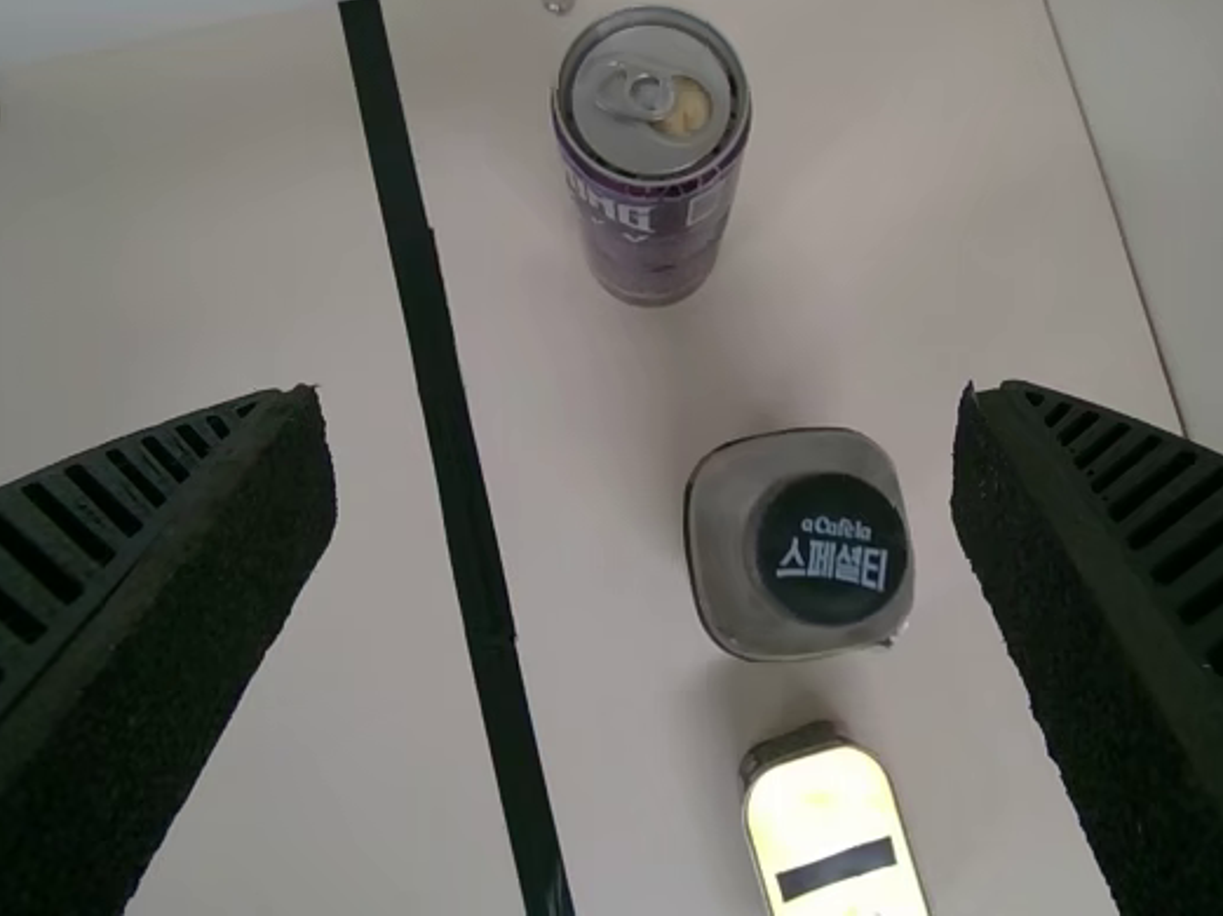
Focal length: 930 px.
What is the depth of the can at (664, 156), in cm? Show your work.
True size ≈ 5.1 cm
Opposite edges: (562, 156), (740, 156)
Size in the image = 740 − 562 = 178 px
Depth = focal length × true size / size in the image = 930 × 5.1 / 178 = 26.6 cm
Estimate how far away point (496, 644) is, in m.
0.374
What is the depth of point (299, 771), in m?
0.362
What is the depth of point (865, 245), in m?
0.413
